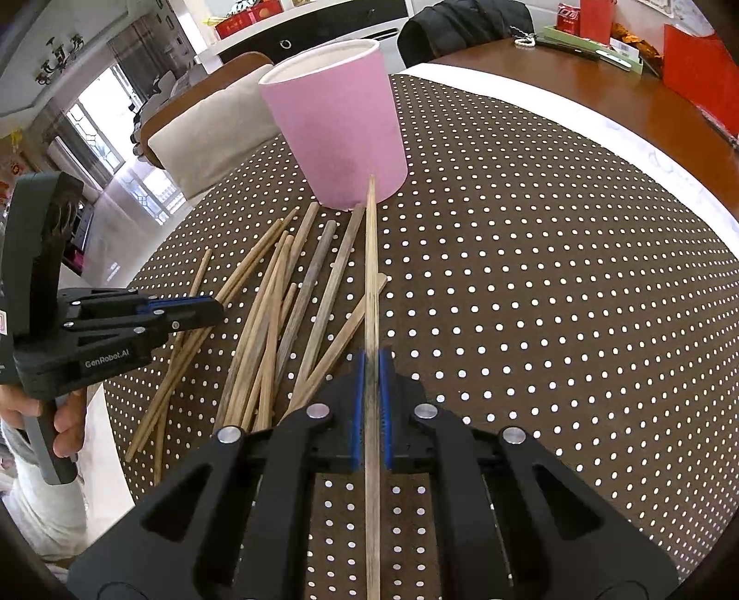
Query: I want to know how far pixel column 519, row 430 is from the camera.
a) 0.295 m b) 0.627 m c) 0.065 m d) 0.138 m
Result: c
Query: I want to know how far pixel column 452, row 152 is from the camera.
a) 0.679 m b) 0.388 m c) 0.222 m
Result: c
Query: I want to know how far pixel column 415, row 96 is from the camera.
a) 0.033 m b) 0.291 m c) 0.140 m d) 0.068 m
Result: b
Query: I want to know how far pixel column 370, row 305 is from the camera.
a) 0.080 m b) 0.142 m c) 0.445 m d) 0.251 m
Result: b
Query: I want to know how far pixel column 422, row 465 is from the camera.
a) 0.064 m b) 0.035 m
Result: a
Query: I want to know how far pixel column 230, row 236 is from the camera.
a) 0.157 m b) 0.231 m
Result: b
